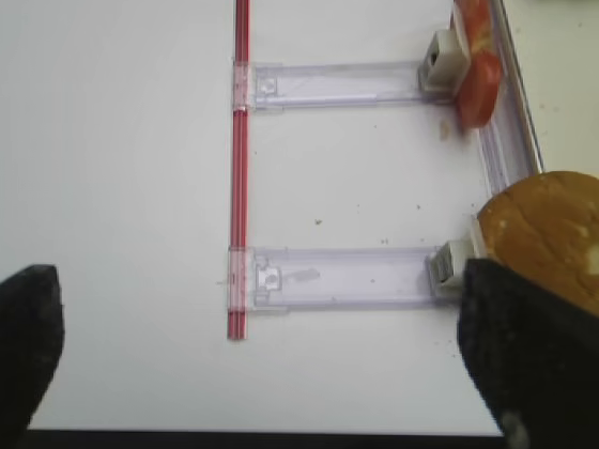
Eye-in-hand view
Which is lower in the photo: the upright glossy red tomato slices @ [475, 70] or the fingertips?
The fingertips are lower in the photo.

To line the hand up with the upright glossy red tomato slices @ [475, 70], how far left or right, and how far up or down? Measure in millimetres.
Lining up the fingers on the upright glossy red tomato slices @ [475, 70] means moving them 130 mm right and 16 mm up.

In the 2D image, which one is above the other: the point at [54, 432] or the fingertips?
The fingertips appear above the point at [54, 432] in the 2D image.

